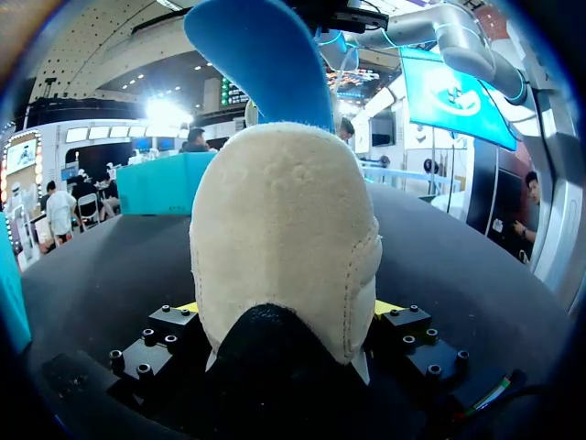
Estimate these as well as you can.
<question>Given the point at <186, 75> and the point at <429, 218>, return the one closer to the camera. Use a full sentence.</question>
<answer>Of the point at <186, 75> and the point at <429, 218>, the one in front from the camera's view is the point at <429, 218>.</answer>
<question>Given the point at <175, 90> and the point at <406, 145>, return the one closer to the camera. Use a full sentence.</question>
<answer>Of the point at <175, 90> and the point at <406, 145>, the one in front from the camera's view is the point at <406, 145>.</answer>
<question>What depth would a depth sensor at the camera report for the point at <147, 137>, in centimeters? Use a full sentence.</question>
<answer>Along the camera's viewing axis, the point at <147, 137> is 435 centimeters out.</answer>
<question>I'd like the distance from the camera to the point at <354, 95>. (in centimeters) Tell me briefly.</question>
<answer>The depth of the point at <354, 95> is 498 centimeters.</answer>
